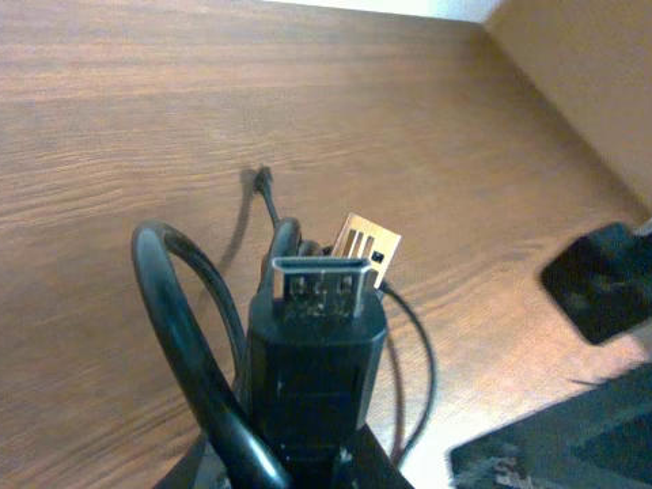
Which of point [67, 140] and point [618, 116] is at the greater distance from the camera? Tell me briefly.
point [618, 116]
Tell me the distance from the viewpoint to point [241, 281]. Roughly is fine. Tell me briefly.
Looks like 12 inches.
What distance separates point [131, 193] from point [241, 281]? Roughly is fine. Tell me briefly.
My estimate is 4 inches.
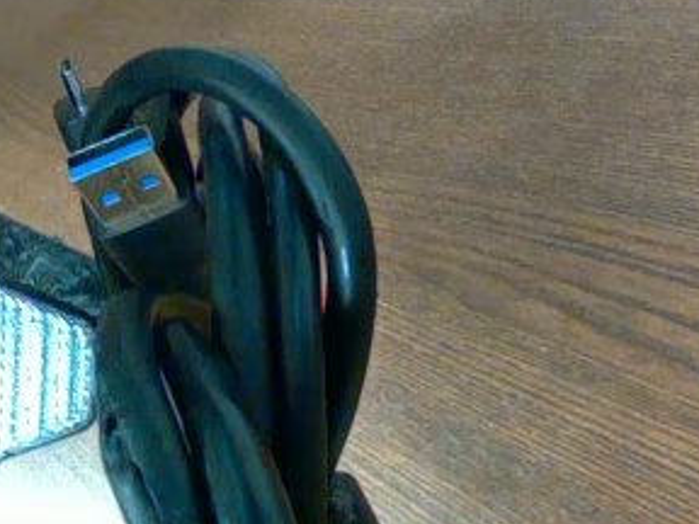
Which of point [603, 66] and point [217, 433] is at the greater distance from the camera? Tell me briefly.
point [603, 66]
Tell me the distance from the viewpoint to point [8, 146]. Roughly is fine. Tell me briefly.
Looks like 21 inches.
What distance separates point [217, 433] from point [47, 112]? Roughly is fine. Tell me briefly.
My estimate is 20 inches.
